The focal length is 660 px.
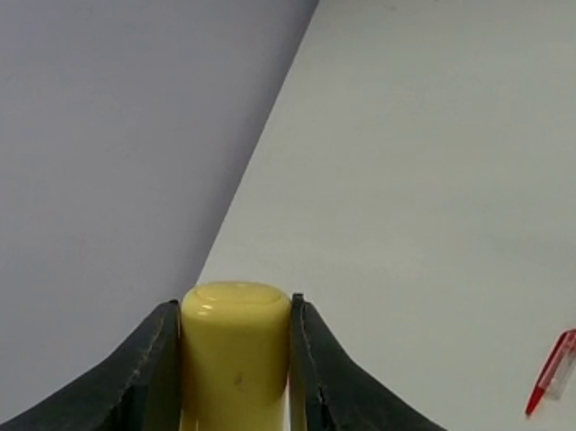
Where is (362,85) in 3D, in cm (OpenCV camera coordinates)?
(6.5, -11.4, 58.1)

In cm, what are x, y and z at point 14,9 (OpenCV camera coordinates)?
(-23.5, -17.7, 55.3)

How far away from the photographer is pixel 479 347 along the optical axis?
0.37 meters

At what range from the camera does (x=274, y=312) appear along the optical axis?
0.13m

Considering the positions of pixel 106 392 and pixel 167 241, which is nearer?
pixel 106 392

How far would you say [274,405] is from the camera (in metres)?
0.14

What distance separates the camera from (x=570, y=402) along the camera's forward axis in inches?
12.60

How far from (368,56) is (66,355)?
1.267ft

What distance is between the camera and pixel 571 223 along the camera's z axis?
1.198ft

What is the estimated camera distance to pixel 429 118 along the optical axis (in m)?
0.49

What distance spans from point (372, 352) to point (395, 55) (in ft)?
0.87

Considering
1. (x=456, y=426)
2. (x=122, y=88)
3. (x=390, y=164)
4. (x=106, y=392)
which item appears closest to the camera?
(x=106, y=392)

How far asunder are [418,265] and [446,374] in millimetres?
81

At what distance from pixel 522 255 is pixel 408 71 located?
0.705ft

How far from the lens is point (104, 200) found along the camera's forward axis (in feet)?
1.99

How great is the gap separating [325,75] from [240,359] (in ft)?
1.74

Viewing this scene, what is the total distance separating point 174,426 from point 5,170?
1.622 feet

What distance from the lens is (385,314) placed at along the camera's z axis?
0.44 m

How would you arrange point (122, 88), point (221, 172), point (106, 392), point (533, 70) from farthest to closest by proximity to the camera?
point (221, 172), point (122, 88), point (533, 70), point (106, 392)

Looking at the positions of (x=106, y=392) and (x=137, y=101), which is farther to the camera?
(x=137, y=101)

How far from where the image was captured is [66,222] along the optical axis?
58.4cm

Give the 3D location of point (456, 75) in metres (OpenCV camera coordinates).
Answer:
(0.125, -0.104, 0.493)

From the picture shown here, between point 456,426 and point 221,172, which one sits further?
point 221,172
